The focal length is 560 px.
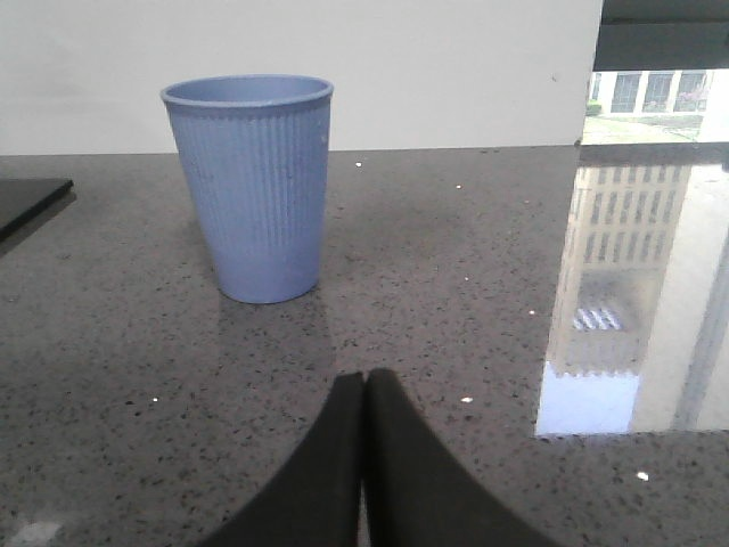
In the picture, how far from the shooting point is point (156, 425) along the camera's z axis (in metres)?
0.217

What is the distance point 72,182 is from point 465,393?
1.269 feet

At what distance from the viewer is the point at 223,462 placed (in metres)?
0.200

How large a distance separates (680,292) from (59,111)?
0.554m

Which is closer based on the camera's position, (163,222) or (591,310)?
(591,310)

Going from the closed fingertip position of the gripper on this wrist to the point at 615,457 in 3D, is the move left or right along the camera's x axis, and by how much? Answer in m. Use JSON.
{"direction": "right", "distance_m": 0.088}

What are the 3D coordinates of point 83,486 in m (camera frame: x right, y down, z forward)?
(-0.097, 0.076, 0.192)

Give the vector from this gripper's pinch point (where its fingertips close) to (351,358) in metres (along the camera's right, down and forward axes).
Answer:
(-0.009, 0.012, 0.137)

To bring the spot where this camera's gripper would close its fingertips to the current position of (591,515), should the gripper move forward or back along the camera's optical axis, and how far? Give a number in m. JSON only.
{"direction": "forward", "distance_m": 0.062}

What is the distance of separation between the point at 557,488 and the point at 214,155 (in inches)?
7.53

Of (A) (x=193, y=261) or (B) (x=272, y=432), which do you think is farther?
(A) (x=193, y=261)

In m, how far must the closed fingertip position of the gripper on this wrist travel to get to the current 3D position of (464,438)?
0.105

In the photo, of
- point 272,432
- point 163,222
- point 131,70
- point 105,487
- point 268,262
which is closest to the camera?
point 105,487

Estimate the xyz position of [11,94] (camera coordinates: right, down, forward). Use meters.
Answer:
(-0.343, -0.161, 0.540)

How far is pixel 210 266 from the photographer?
0.341 m

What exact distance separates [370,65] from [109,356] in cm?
38.4

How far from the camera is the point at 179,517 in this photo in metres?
0.180

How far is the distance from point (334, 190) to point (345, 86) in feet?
0.466

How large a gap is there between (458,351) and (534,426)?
2.11 inches

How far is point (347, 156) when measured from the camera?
545 mm

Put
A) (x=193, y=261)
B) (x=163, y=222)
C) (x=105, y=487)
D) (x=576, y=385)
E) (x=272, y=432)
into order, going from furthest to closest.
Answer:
(x=163, y=222), (x=193, y=261), (x=576, y=385), (x=272, y=432), (x=105, y=487)

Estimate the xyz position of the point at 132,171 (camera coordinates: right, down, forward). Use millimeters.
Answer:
(-213, -81, 507)

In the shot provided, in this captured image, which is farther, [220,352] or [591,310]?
[591,310]

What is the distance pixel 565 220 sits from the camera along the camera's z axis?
403 millimetres

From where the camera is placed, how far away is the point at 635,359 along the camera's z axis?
0.831 feet

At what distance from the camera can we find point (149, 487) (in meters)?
0.191

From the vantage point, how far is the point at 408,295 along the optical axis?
30.5cm
